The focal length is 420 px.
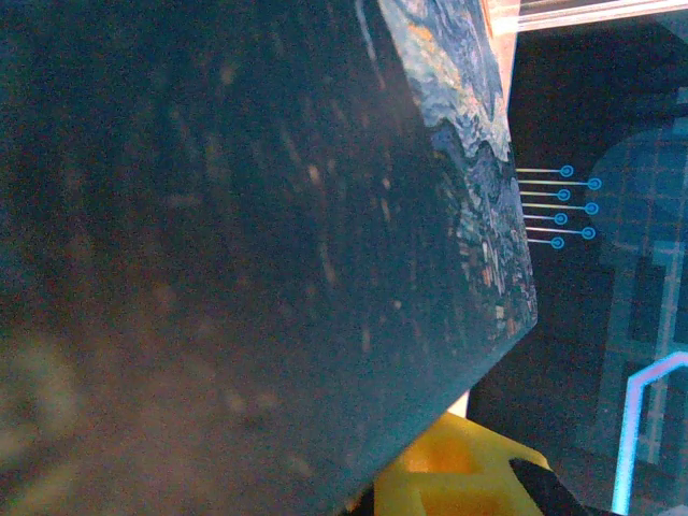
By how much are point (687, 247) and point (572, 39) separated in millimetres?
356

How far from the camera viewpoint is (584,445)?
58.5cm

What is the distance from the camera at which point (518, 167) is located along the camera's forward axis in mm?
667

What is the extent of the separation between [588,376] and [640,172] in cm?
29.9

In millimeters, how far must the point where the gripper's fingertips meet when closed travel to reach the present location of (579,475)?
652

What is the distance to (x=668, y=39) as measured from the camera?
588 millimetres

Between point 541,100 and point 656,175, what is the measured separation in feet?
0.66

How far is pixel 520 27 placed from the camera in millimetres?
671

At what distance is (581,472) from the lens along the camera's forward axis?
583 mm

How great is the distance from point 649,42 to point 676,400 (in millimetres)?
500

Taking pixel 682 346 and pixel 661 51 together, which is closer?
pixel 682 346

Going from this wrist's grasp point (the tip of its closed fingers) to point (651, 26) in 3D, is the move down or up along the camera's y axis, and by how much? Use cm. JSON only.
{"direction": "up", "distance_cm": 36.7}

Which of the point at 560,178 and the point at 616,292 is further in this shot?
the point at 560,178

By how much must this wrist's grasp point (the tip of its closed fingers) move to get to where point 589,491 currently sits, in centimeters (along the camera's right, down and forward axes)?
(34.1, 29.2, 48.3)

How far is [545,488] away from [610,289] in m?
0.64

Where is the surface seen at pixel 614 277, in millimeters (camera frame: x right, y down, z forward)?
(384, 29, 589)

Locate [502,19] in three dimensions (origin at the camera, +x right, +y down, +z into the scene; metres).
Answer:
(0.204, -0.305, 0.532)

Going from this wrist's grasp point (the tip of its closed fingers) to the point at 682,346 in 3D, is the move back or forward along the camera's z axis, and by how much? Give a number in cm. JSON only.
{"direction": "forward", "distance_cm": 45.2}

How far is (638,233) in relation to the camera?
1.906 ft

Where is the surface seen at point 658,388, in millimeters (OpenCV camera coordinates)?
(420, 175, 552)

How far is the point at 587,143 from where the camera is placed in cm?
62.2

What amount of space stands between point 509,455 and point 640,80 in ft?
2.39

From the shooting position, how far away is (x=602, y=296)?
593 mm

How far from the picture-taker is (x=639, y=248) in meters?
0.58
